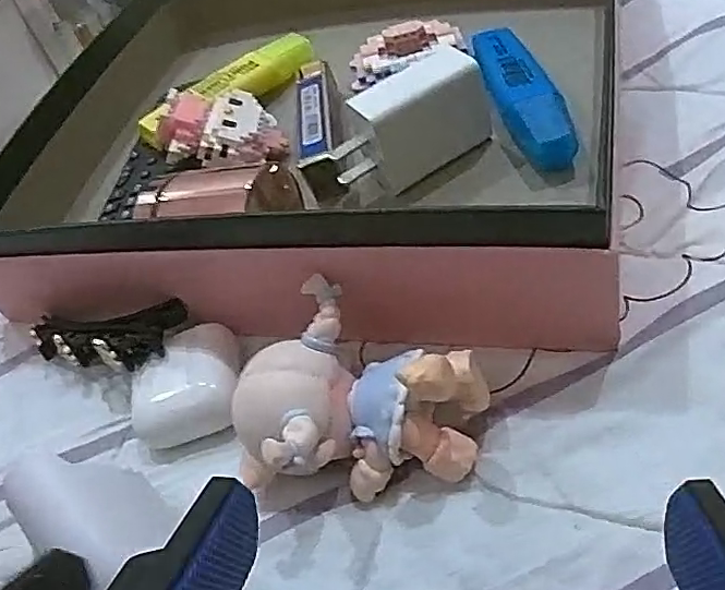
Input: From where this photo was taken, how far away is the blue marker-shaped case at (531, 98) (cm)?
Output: Around 25.5 centimetres.
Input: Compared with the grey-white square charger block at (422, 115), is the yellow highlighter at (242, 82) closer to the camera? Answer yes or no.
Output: no
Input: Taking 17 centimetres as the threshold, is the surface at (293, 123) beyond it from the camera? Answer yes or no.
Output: yes
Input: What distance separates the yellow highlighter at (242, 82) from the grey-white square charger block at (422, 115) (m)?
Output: It comes to 0.120 metres.
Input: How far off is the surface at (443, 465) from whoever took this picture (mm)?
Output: It's roughly 182 millimetres from the lens.
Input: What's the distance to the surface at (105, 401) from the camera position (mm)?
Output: Roughly 250 millimetres from the viewpoint.
